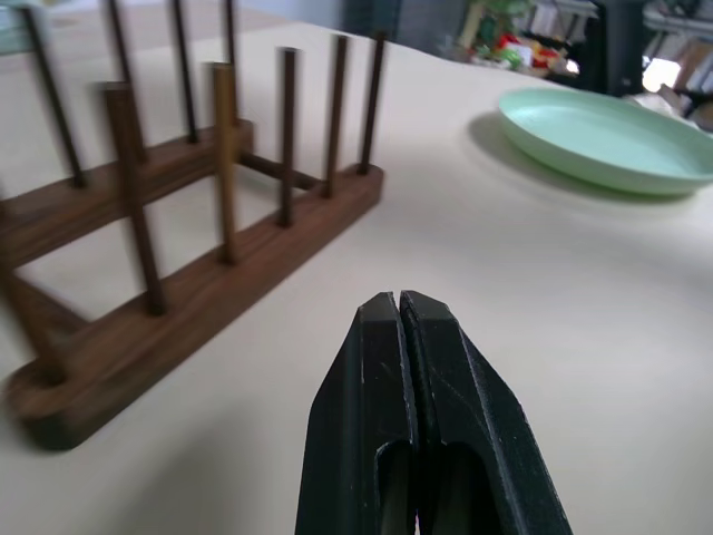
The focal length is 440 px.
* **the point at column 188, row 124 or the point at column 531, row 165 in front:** The point at column 188, row 124.
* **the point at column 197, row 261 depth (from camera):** 0.18 m.
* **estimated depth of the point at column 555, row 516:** 0.05 m.
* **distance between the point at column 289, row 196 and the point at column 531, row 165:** 0.23 m.
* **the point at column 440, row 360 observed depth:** 0.07 m.
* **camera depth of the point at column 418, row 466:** 0.06 m.
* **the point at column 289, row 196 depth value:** 0.20 m.
